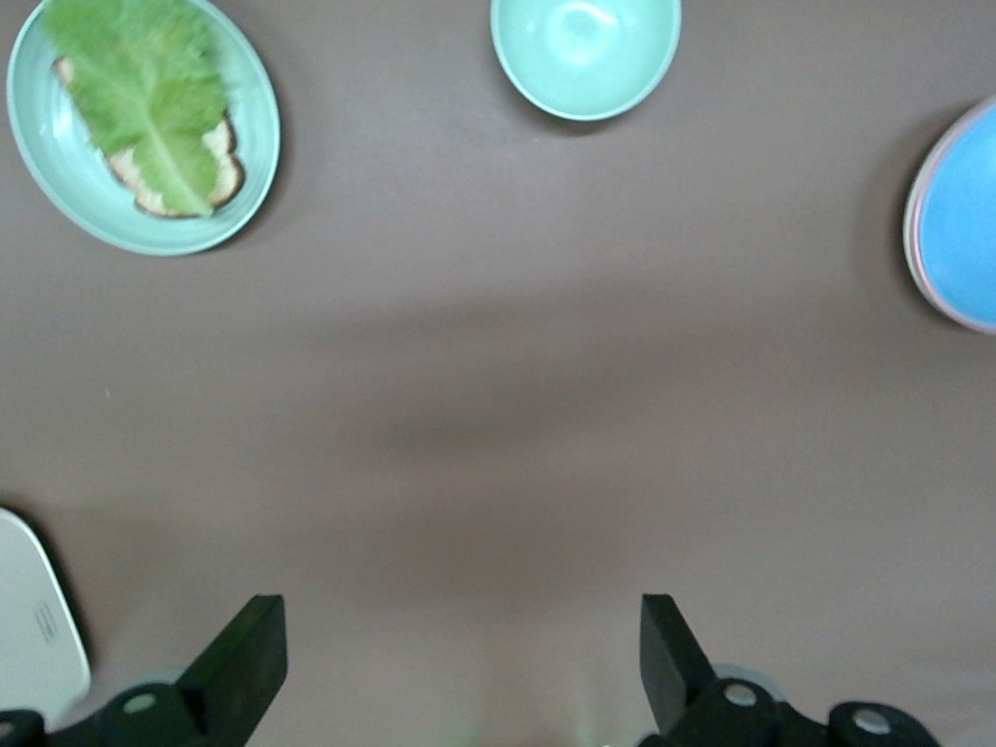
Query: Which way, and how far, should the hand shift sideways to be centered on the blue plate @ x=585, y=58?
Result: right by 75 millimeters
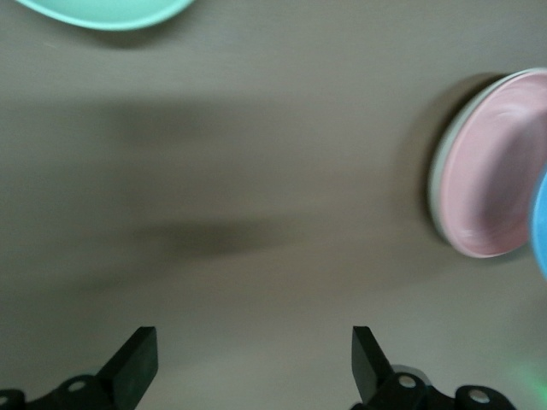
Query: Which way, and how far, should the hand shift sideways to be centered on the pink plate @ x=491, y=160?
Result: right by 241 millimeters
